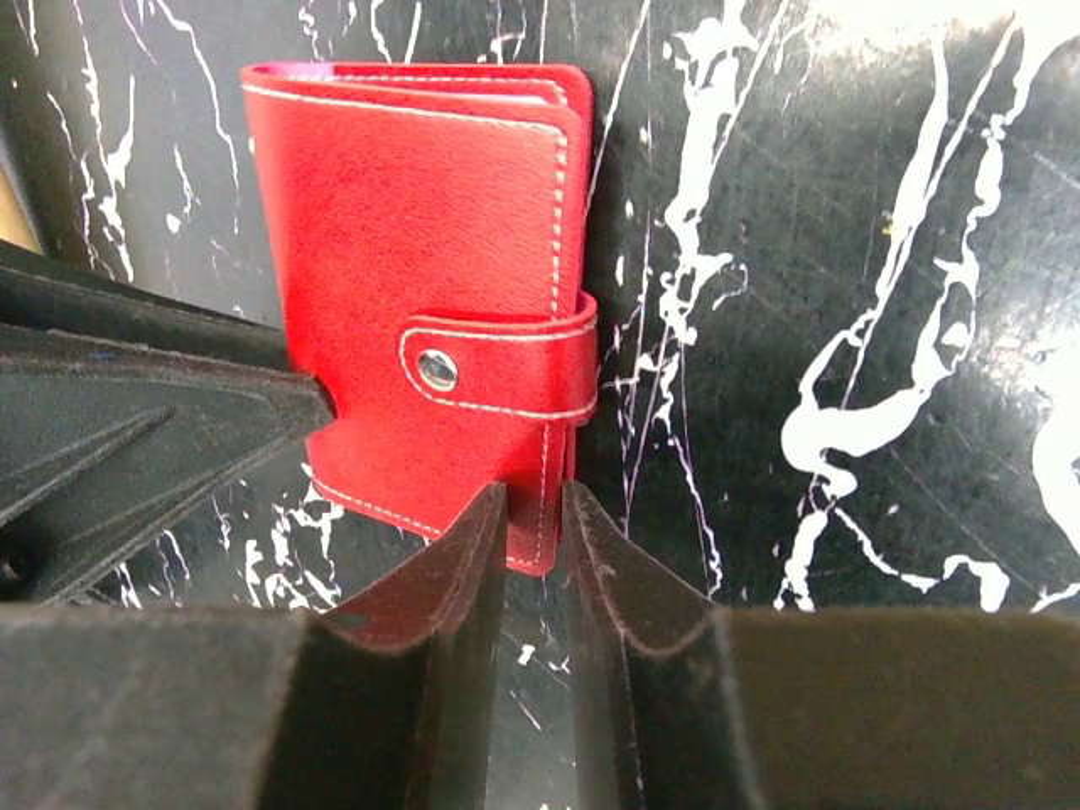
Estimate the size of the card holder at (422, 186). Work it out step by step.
Physical size ≈ 10.5 cm
Edge pixels: (417, 67), (426, 536)
Size in pixels = √((426 - 417)² + (536 - 67)²) = 469 px
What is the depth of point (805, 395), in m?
0.123
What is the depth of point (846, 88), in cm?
10.3
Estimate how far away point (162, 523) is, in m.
0.147
